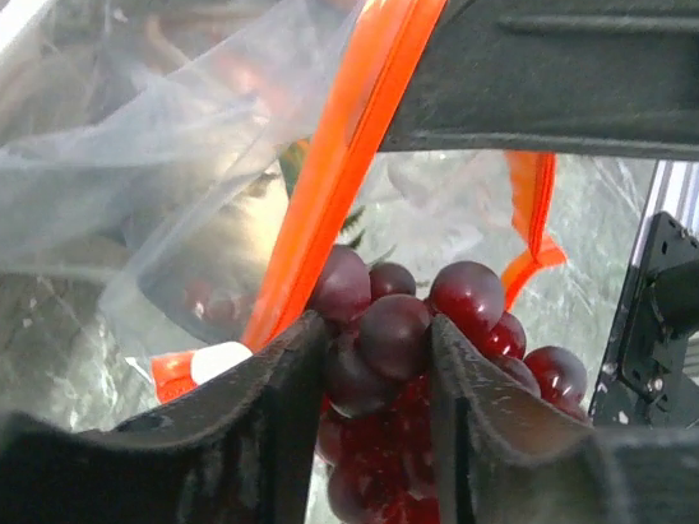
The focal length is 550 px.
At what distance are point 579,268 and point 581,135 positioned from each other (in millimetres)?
404

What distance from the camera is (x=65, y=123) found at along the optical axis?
0.340m

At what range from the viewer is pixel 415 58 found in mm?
94

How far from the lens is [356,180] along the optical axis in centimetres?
10.8

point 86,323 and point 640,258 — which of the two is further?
point 640,258

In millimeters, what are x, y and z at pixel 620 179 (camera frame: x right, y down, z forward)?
(276, -84, 537)

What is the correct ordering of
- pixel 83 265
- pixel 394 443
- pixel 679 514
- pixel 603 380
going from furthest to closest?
pixel 603 380 > pixel 83 265 > pixel 394 443 > pixel 679 514

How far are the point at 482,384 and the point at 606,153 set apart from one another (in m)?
0.052

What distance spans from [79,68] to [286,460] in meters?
0.342

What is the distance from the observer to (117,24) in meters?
0.373

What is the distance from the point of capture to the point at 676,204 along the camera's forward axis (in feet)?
1.838

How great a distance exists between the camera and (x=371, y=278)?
0.507ft

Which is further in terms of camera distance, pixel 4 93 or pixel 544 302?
pixel 544 302

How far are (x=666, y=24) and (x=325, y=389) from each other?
0.106 meters

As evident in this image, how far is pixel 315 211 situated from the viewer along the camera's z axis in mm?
114

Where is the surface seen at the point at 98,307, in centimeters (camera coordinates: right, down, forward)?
(-13.7, 2.5, 31.4)

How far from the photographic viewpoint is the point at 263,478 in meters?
0.077

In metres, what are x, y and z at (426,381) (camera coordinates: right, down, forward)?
(0.019, 0.029, 0.133)

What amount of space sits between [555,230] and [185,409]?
1.464 ft

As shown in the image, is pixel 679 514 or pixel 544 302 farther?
pixel 544 302

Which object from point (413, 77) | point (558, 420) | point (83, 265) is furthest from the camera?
point (83, 265)

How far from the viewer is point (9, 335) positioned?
29.7 cm

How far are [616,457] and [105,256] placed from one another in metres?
0.330
